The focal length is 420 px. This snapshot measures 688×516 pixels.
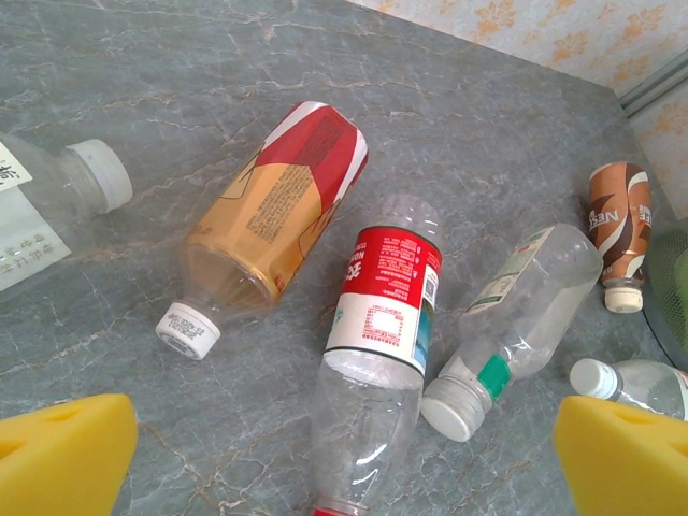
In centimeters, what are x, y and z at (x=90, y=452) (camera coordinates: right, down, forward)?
(-4.7, 3.6, 7.9)

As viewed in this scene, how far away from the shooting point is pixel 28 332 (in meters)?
0.222

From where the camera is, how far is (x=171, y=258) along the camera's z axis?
27.0 centimetres

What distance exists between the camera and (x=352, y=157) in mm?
283

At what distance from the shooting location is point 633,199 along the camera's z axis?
17.53 inches

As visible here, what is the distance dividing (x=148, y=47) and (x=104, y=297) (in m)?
0.204

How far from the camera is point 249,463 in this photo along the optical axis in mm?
243

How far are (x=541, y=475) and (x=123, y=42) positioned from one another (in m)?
0.463

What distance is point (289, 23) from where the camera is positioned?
40.7cm

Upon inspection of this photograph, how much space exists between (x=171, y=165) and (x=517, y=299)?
0.873ft

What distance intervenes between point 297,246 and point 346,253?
0.089 metres

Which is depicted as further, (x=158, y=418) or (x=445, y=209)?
(x=445, y=209)

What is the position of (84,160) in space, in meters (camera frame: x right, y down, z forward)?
(-0.137, -0.053, 0.225)

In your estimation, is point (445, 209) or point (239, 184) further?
point (445, 209)

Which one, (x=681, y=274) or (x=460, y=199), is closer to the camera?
(x=460, y=199)

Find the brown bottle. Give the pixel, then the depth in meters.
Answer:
(618,215), 0.444 meters

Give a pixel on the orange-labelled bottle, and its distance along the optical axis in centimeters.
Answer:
(274,203), 24.1 centimeters

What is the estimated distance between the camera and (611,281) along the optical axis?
0.436 m

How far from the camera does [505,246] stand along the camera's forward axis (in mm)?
415

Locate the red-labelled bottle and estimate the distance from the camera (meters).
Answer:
(384, 306), 0.256 meters
